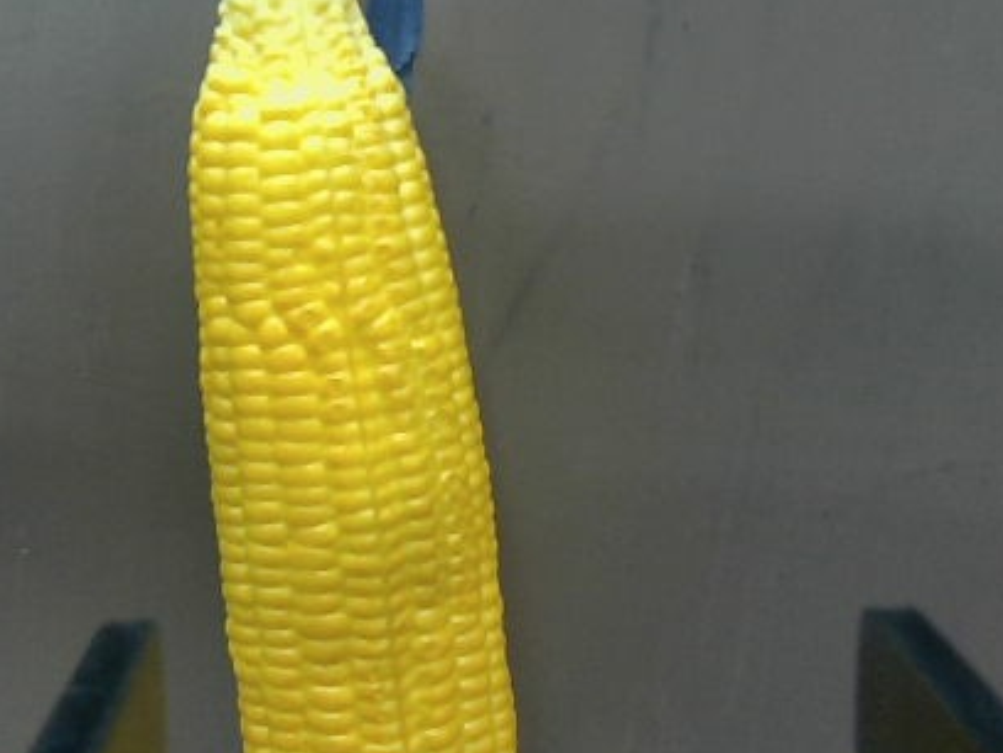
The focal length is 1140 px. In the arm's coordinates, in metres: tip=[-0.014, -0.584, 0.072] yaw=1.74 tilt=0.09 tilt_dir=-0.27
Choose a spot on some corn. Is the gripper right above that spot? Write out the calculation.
Corn: pixel (352, 500)
Spot straight below the gripper: (491, 511)
Error right in the picture: about -0.024 m
Error up in the picture: about 0.009 m
Picture right, in the arm's axes = (cos(yaw), sin(yaw)) = (cos(1.74), sin(1.74)) = (-0.168, 0.986)
Picture up, in the arm's axes = (-sin(yaw), cos(yaw)) = (-0.986, -0.168)
Move = error right * picture right + error up * picture up = -0.024 * (-0.168, 0.986) + 0.009 * (-0.986, -0.168) = (-0.005, -0.025) m
Goal = tip + move = (-0.014, -0.584) + (-0.005, -0.025) = (-0.019, -0.609) m
Length of the move = sqrt((-0.005)^2 + (-0.025)^2) = 0.025 m
Lined up (within 0.02 m)? 0.025 >= 0.02, so no
